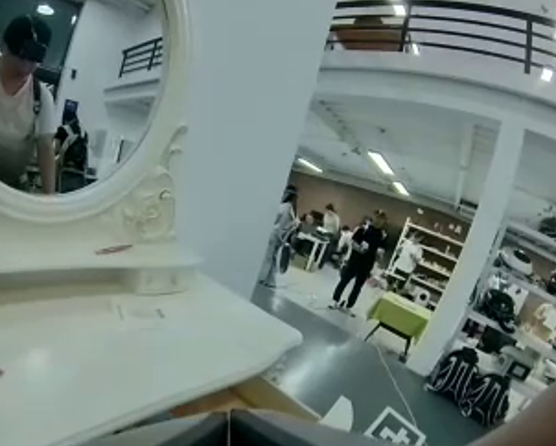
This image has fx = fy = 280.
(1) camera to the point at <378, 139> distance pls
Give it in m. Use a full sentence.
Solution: The point at <378, 139> lies at roughly 4.511 m from the camera.
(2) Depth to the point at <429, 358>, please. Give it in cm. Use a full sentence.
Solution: Along the camera's viewing axis, the point at <429, 358> is 230.0 cm out.
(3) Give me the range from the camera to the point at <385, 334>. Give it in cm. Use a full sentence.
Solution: The distance between the lens and the point at <385, 334> is 330.9 cm.
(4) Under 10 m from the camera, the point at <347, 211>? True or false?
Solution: True
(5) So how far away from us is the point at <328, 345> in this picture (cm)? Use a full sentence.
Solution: The camera sees the point at <328, 345> at a depth of 241.4 cm.
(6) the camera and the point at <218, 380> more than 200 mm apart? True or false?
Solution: True
